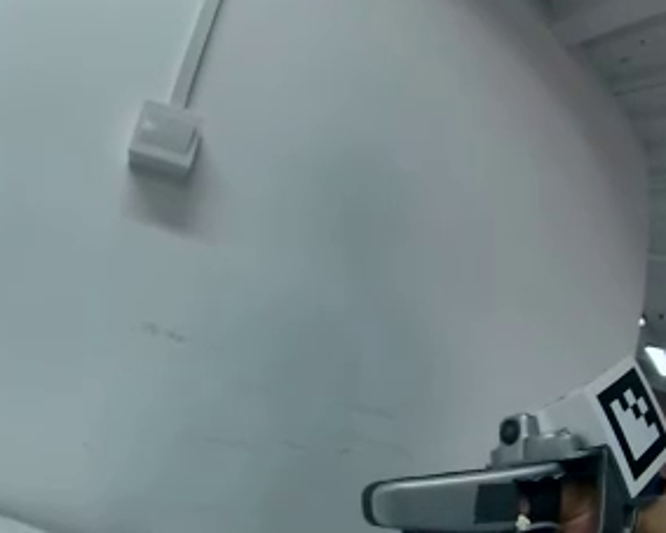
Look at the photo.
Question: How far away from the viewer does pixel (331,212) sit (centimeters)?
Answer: 63.6 centimeters.

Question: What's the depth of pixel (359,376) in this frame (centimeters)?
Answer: Roughly 63.7 centimeters.

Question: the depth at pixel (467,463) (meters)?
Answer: The depth is 0.808 meters.

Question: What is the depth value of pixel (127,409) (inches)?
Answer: About 16.3 inches from the camera.

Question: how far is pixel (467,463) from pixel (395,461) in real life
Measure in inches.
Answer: Close to 10.1 inches.

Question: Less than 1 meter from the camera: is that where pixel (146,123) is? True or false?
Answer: True.

